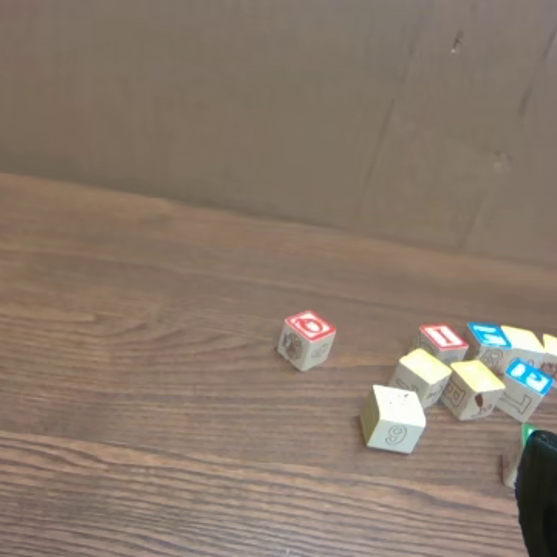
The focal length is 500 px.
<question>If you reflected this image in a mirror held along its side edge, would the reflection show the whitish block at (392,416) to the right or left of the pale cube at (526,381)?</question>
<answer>Right.</answer>
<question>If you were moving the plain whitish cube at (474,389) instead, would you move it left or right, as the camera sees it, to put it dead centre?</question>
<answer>Left.</answer>
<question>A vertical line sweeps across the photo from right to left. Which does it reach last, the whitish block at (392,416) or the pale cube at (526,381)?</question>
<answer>The whitish block.</answer>
